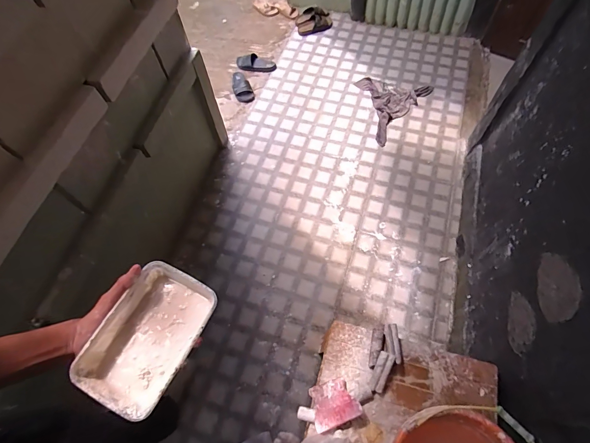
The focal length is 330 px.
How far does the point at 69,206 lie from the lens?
899 millimetres

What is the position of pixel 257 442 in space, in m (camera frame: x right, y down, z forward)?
(-0.127, 0.748, 1.129)

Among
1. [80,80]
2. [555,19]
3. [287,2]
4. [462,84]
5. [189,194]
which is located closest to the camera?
[80,80]

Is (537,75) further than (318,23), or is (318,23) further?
(318,23)

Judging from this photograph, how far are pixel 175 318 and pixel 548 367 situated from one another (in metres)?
0.80

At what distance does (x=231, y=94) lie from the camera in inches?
73.55

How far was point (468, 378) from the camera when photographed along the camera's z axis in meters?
0.86

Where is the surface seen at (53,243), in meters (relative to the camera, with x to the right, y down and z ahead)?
(-0.652, 0.060, 0.902)

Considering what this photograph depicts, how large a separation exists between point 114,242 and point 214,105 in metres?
0.79

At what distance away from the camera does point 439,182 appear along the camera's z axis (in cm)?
162.4

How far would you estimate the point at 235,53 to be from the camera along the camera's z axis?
6.686 ft

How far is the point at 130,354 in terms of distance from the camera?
0.43m

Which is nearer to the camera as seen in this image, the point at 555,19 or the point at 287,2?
the point at 555,19

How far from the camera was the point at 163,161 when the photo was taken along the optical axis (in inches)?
49.72

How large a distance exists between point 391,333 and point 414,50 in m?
1.79

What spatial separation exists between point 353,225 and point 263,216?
16.57 inches

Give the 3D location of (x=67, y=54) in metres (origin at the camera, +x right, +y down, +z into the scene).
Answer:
(-0.512, -0.375, 0.752)

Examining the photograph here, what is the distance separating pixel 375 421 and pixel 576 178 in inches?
30.24

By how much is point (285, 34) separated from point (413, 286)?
1676mm

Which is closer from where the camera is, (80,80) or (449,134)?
(80,80)

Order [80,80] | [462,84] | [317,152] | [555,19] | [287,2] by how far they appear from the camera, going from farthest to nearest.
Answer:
[287,2], [462,84], [317,152], [555,19], [80,80]

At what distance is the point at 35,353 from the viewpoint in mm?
407

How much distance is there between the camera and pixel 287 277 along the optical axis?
1.44m
